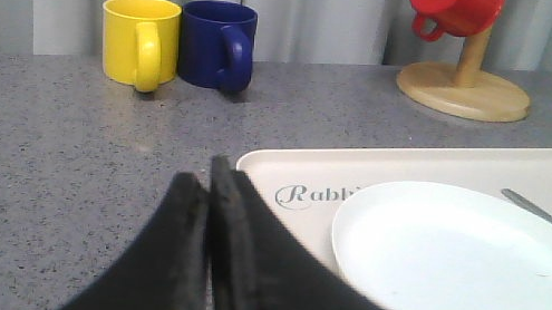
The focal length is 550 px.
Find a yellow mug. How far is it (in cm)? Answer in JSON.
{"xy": [141, 25], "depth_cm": 57.6}
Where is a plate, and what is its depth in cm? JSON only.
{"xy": [457, 261], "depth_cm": 38.6}
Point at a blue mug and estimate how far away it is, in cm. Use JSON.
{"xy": [218, 30], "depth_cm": 59.0}
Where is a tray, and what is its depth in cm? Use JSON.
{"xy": [303, 185], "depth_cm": 45.6}
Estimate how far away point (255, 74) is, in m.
0.678
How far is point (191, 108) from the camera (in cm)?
57.1
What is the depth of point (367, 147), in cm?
53.0
